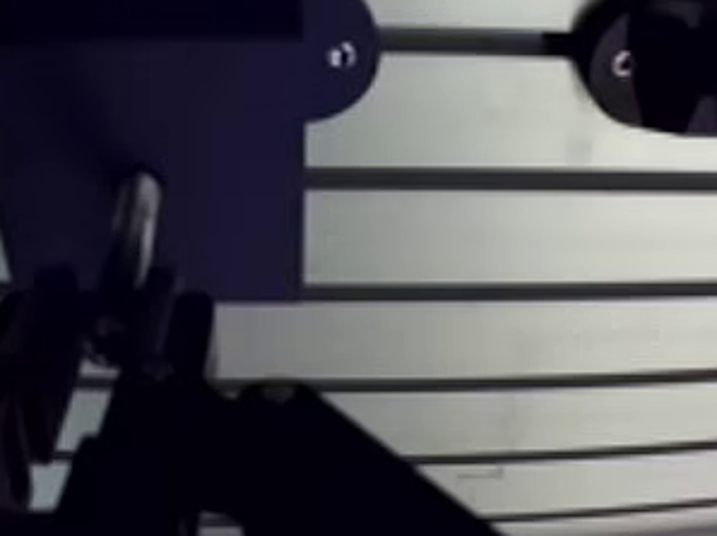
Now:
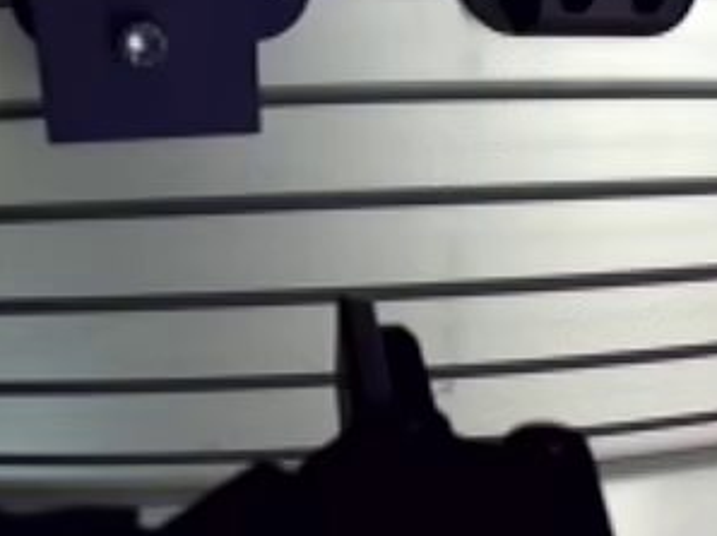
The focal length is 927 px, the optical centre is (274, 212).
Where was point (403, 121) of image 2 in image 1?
[483, 212]
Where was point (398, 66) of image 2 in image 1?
[485, 150]
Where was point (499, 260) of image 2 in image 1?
[577, 357]
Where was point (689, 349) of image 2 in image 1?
out of view
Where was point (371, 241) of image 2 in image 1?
[428, 336]
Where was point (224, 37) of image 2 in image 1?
[258, 188]
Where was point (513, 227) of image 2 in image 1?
[600, 325]
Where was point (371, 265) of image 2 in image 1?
[424, 359]
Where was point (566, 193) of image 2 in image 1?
[667, 289]
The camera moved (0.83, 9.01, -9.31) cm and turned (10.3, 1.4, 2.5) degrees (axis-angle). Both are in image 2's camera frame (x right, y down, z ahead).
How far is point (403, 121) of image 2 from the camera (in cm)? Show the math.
In image 1: (483, 212)
Lens distortion: small
Without the rotation = (483, 212) rotated by (-10.3, -1.4, -2.5) degrees = (466, 371)
Disparity in y = 371 - 121 = 250 px
Pixels from centre = 371 - 212 = 159 px
Depth = (focal length * move down - pixels from centre * move ahead) / disparity = (927 * 9.01 - 159 * (-9.31)) / 250 = (8352.27 - (-1480.29)) / 250 = 9832.56 / 250 = 39.3 cm
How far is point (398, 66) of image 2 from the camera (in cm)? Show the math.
In image 1: (485, 150)
Lens distortion: small
Without the rotation = (485, 150) rotated by (-10.3, -1.4, -2.5) degrees = (463, 308)
Disparity in y = 308 - 66 = 242 px
Pixels from centre = 308 - 212 = 96 px
Depth = (focal length * move down - pixels from centre * move ahead) / disparity = (927 * 9.01 - 96 * (-9.31)) / 242 = (8352.27 - (-893.76)) / 242 = 9246.03 / 242 = 38.2 cm
